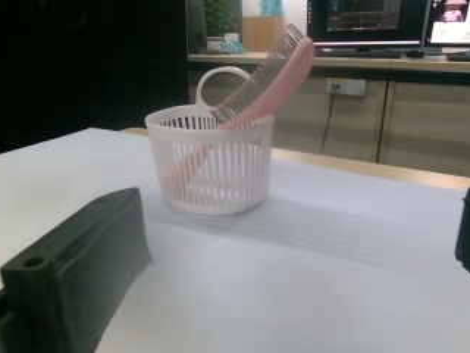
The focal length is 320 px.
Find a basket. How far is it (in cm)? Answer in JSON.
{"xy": [212, 162], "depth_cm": 30.2}
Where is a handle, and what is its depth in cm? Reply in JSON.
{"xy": [226, 69], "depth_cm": 35.0}
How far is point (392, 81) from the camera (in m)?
1.36
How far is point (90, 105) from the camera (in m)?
1.54
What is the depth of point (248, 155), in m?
0.31
